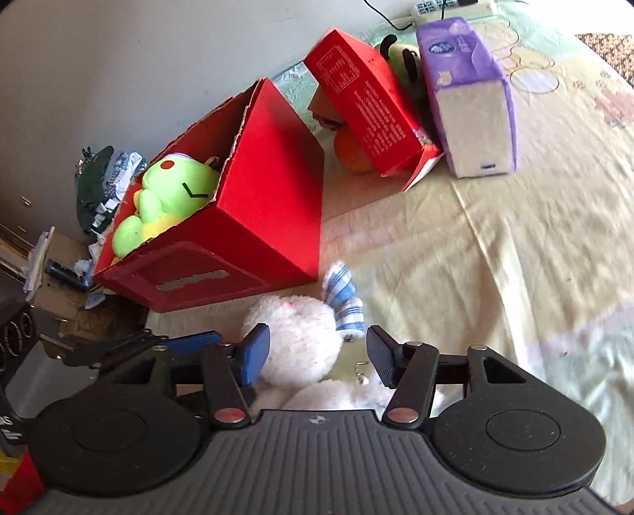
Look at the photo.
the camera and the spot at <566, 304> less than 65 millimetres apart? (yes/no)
No.
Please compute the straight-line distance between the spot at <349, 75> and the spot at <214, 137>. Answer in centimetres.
21.6
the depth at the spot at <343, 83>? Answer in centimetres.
20.1
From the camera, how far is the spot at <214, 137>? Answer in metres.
0.342
